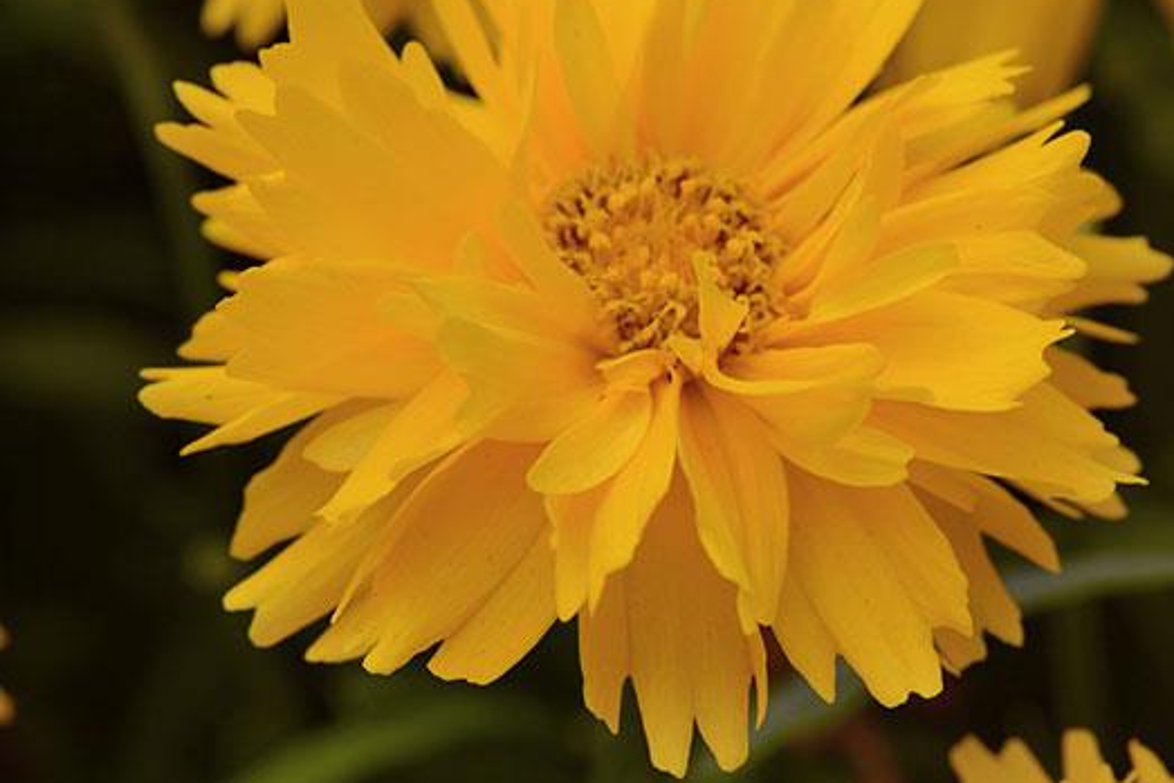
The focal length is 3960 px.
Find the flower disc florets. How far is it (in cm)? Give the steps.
Pixel: (665, 247)
Endpoints: (551, 209), (773, 283)
Size in the image = √((773 - 551)² + (283 - 209)²) = 234 px
Real size ≈ 1.2 cm
Distance from the camera = focal length × real size / size in the image = 3960 × 1.2 / 234 = 20.3 cm
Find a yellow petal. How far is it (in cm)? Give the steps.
Pixel: (672, 647)
Endpoints: (674, 483), (685, 770)
Size in the image = √((685 - 674)² + (770 - 483)²) = 287 px
Real size ≈ 1.4 cm
Distance from the camera = focal length × real size / size in the image = 3960 × 1.4 / 287 = 19.3 cm
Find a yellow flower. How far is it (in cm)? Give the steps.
Pixel: (647, 312)
Endpoints: (207, 223), (1123, 384)
Size in the image = √((1123 - 207)² + (384 - 223)²) = 930 px
Real size ≈ 4.6 cm
Distance from the camera = focal length × real size / size in the image = 3960 × 4.6 / 930 = 19.6 cm
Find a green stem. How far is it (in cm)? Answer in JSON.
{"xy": [147, 115], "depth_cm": 27.0}
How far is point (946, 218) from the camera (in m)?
0.200
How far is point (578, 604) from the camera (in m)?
0.187
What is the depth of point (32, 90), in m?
0.311
